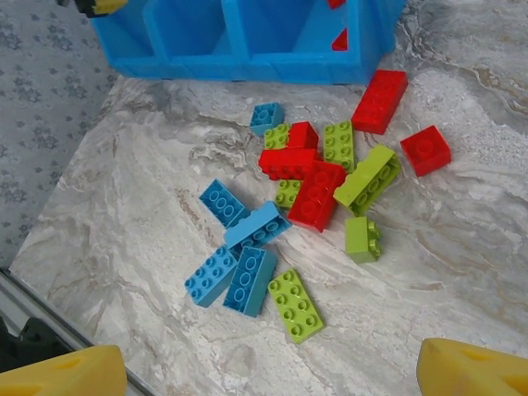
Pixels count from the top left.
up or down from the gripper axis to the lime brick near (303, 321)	down
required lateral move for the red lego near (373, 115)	right
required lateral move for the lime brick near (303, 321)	right
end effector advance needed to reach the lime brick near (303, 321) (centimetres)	18
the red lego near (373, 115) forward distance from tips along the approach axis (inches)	12
